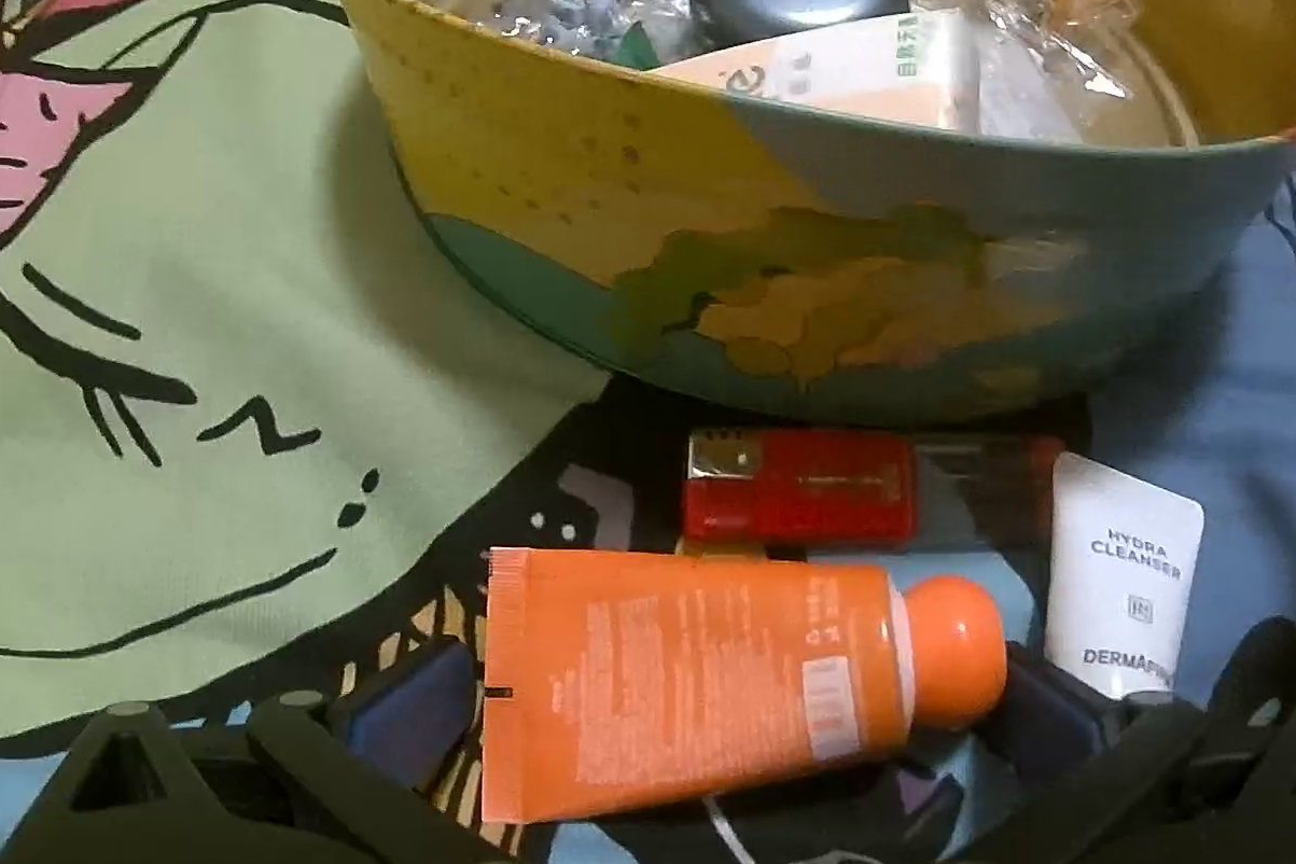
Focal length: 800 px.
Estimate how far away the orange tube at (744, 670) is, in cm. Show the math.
True size ≈ 3.9 cm
Opposite edges: (741, 786), (748, 561)
Size in pixels = √((748 - 741)² + (786 - 561)²) = 225 px
Depth = focal length · true size / size in pixels = 800 · 3.9 / 225 = 13.9 cm
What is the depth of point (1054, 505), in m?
0.156
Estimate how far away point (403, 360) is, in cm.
16.2
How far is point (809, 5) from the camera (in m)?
0.180
